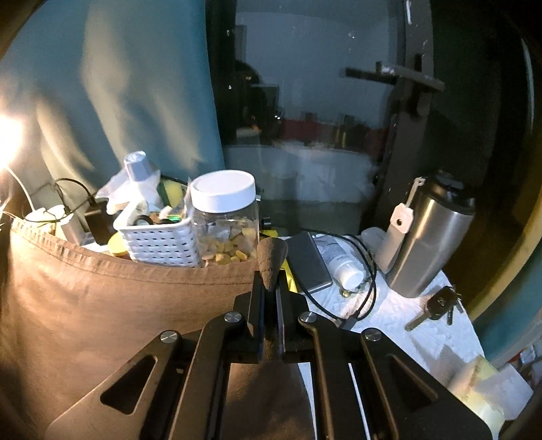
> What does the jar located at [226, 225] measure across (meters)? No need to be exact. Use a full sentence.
A grasp on the jar located at [226, 225] requires a jaw opening of about 0.06 meters.
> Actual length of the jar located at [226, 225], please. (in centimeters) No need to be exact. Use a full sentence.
Measured end to end, the jar located at [226, 225] is approximately 10 centimeters.
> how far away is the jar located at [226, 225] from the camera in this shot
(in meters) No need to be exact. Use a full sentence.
In camera coordinates, the jar located at [226, 225] has a depth of 0.20 meters.
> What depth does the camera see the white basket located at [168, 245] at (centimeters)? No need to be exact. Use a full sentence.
Seen from the camera, the white basket located at [168, 245] lies at a depth of 21 centimeters.
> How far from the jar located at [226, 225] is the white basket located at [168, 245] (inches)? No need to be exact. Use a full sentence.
As the crow flies, the white basket located at [168, 245] to the jar located at [226, 225] is 3 inches.
